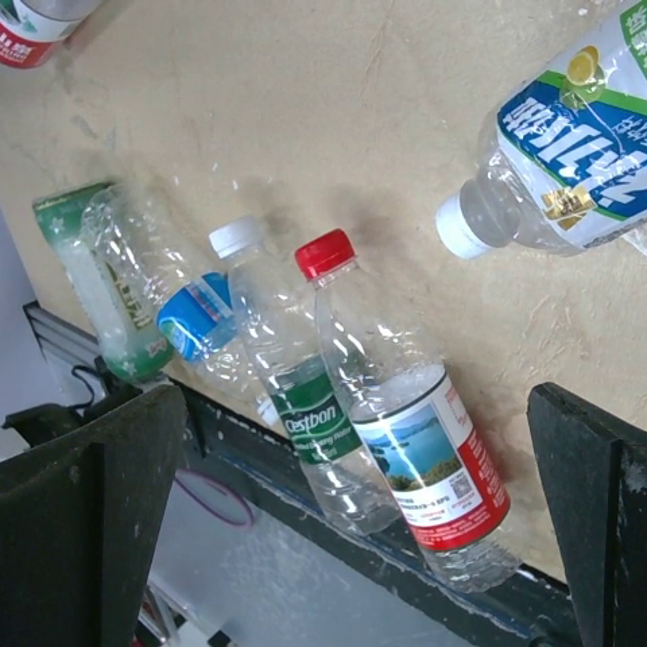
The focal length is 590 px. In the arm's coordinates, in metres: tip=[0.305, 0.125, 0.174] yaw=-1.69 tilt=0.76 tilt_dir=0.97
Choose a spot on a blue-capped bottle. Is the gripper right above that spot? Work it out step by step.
Blue-capped bottle: at (134, 235)
Where the gripper would land: (540, 255)
Error right in the picture ≈ -0.332 m
Error up in the picture ≈ -0.087 m, after correcting for the viewing angle (in raw pixels, the point is above the landing spot)
Picture right, in the arm's axes = (cos(yaw), sin(yaw)) = (cos(-1.69), sin(-1.69)) = (-0.119, -0.993)
Picture up, in the arm's axes = (-sin(yaw), cos(yaw)) = (0.993, -0.119)
Move = error right × picture right + error up × picture up = -0.332 × (-0.119, -0.993) + (-0.087) × (0.993, -0.119) = (-0.047, 0.340) m
Target = tip + move = (0.305, 0.125) + (-0.047, 0.340) = (0.258, 0.465) m
Length of the move = √((-0.047)² + 0.340²) = 0.343 m
Lined up (within 0.02 m)? 0.343 ≥ 0.02, so no
